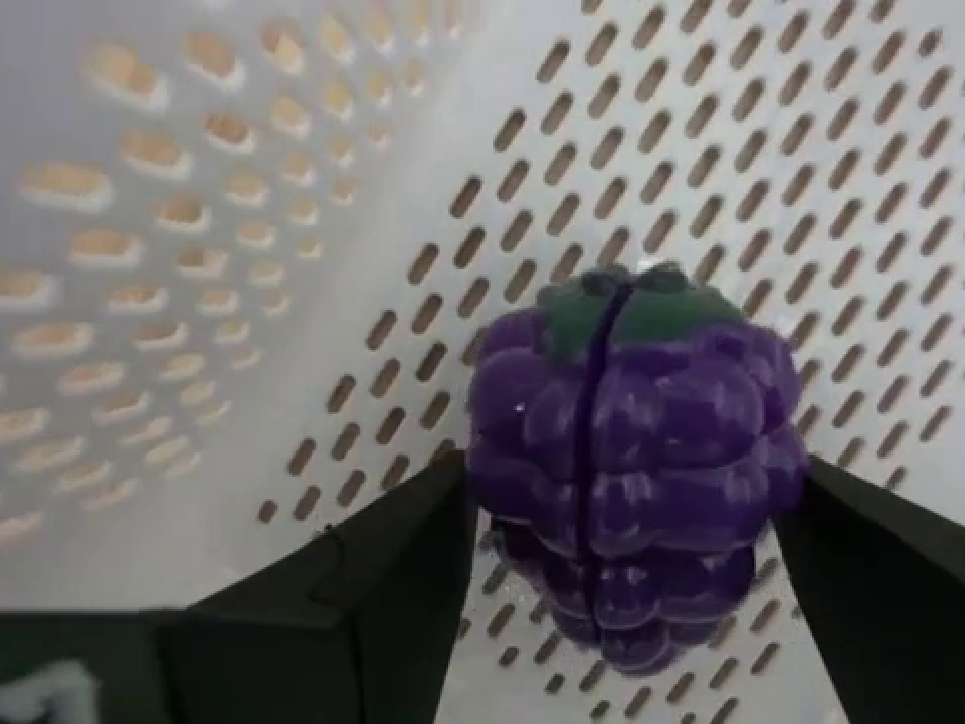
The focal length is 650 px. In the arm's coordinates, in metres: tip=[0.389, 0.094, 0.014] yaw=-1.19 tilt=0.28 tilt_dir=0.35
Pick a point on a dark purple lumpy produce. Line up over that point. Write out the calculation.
Dark purple lumpy produce: pixel (628, 473)
Spot straight below the gripper: (620, 474)
Gap right in the picture: about -0.002 m
Gap up in the picture: about 0.007 m
Picture right, in the arm's axes = (cos(yaw), sin(yaw)) = (cos(-1.19), sin(-1.19)) = (0.372, -0.928)
Picture up, in the arm's axes = (-sin(yaw), cos(yaw)) = (0.928, 0.372)
Move = gap right * picture right + gap up * picture up = -0.002 * (0.372, -0.928) + 0.007 * (0.928, 0.372) = (0.006, 0.004) m
Goal = tip + move = (0.389, 0.094) + (0.006, 0.004) = (0.395, 0.098) m
Length of the move = sqrt(0.006^2 + 0.004^2) = 0.007 m
Lined up to begin with (within 0.02 m)? 0.007 < 0.02, so yes
